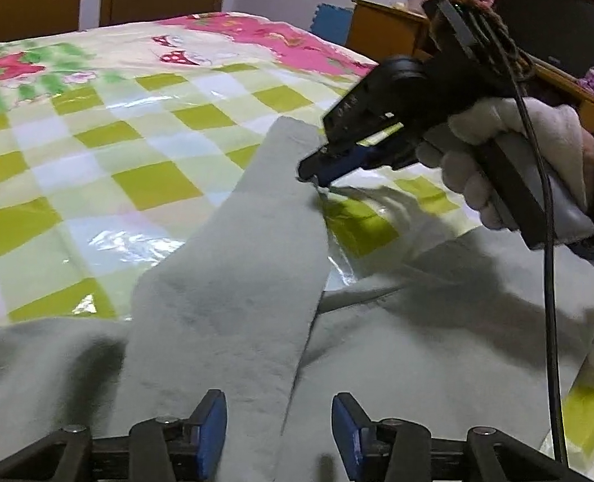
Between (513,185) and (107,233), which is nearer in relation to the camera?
(513,185)

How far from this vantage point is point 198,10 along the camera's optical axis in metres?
2.68

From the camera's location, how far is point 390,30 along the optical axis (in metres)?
1.47

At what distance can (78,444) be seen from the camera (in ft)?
0.25

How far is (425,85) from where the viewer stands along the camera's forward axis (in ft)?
0.82

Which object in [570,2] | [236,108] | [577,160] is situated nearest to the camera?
[577,160]

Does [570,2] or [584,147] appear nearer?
[584,147]

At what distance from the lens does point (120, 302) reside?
0.21 meters

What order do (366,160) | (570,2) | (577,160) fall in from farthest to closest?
(570,2) → (366,160) → (577,160)

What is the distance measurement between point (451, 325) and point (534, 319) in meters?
0.08

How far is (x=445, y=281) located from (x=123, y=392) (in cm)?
22.7

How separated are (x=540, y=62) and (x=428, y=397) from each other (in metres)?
1.56

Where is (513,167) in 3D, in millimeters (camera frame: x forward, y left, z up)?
(224, -128, 48)

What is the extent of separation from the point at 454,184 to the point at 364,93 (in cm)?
8.5

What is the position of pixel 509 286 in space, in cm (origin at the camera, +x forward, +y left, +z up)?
(29.7, -16.6, -3.1)

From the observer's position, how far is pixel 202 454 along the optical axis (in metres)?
0.09

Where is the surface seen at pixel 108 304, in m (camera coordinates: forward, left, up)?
(0.204, 0.099, -0.031)

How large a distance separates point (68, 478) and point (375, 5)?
1763mm

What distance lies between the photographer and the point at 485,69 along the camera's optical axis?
0.720 feet

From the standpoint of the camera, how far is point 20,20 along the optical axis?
1.53m

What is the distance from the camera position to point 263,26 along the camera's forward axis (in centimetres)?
113.8
